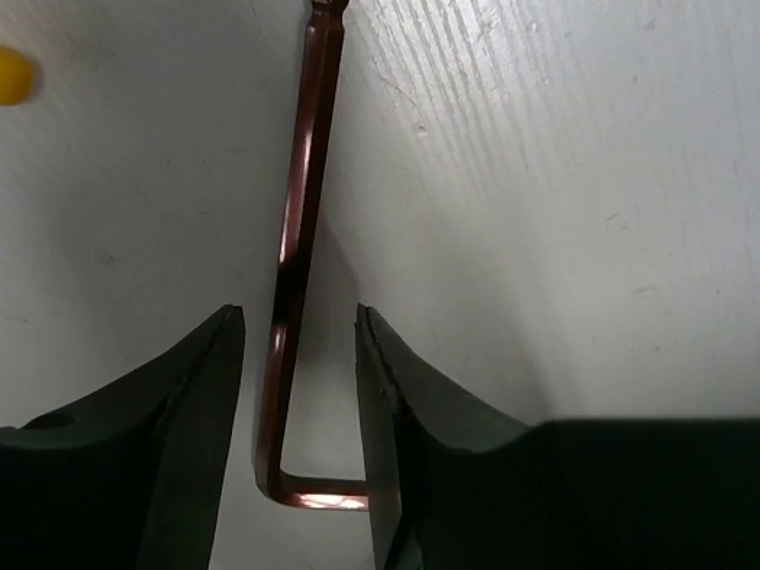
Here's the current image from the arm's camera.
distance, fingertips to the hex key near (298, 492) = 75 mm
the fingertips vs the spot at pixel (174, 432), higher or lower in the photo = higher
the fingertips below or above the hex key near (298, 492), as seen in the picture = above
